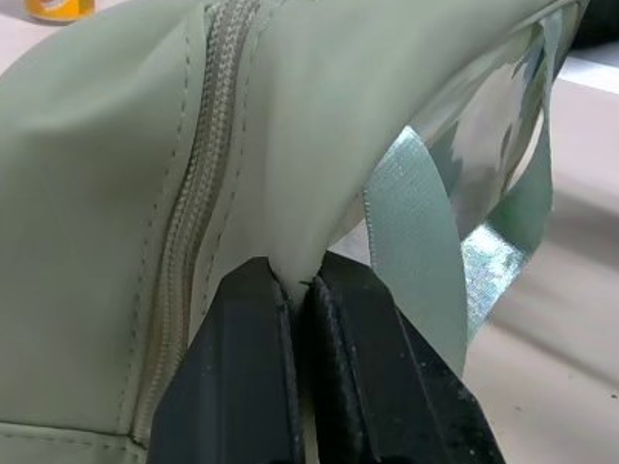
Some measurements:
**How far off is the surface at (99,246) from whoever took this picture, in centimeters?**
10.8 cm

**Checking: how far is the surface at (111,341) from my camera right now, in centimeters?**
11.7 cm

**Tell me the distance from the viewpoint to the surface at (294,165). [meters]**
0.093 m

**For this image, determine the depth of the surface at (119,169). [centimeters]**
10.2 cm

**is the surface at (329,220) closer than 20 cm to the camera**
yes

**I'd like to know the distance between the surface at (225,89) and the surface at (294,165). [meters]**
0.020 m

